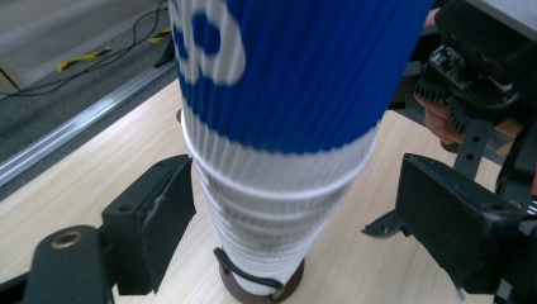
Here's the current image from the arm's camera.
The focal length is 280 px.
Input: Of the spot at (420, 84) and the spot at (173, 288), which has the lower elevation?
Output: the spot at (173, 288)
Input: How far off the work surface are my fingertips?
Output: approximately 27.6 cm
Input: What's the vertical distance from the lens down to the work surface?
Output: approximately 37.4 cm
